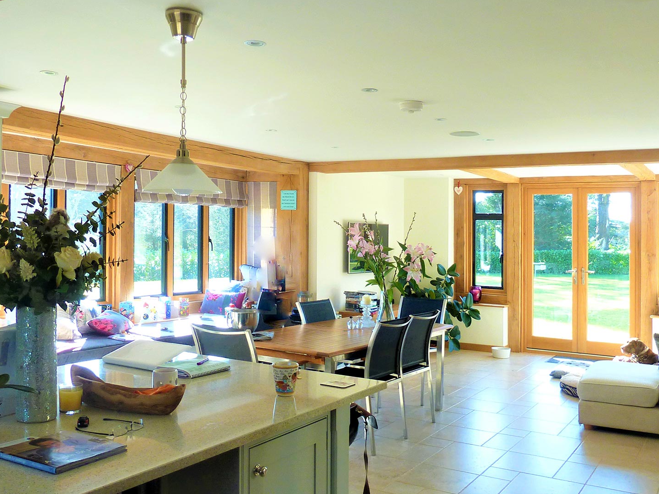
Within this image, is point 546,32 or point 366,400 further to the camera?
point 366,400

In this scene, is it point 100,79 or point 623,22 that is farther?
point 100,79

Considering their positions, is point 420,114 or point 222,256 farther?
point 222,256

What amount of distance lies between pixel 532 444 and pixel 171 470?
3691mm

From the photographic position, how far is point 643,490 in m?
3.77

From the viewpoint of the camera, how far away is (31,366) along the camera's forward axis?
1.84m

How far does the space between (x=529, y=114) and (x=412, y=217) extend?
471 centimetres

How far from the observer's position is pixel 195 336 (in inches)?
154

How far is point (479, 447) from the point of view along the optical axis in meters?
4.51

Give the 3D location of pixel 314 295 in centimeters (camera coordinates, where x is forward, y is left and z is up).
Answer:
(739, 17, -56)

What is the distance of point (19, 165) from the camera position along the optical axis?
5.59 metres

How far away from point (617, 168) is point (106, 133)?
219 inches

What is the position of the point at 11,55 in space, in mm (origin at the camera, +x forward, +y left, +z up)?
(3301, 1576, 947)

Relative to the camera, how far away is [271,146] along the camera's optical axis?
6.21 m

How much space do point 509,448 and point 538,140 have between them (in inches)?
102

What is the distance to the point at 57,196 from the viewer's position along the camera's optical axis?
6.02 m

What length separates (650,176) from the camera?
25.3 feet

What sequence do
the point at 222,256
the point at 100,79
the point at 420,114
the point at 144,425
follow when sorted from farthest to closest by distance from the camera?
the point at 222,256, the point at 420,114, the point at 100,79, the point at 144,425

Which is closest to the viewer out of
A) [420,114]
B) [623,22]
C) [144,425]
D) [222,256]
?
[144,425]

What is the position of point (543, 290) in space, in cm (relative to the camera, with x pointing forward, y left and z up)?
(858, -281, -57)

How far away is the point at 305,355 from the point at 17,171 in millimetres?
3127

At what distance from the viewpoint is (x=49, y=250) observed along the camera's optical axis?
182cm

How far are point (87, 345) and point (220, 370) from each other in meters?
2.81
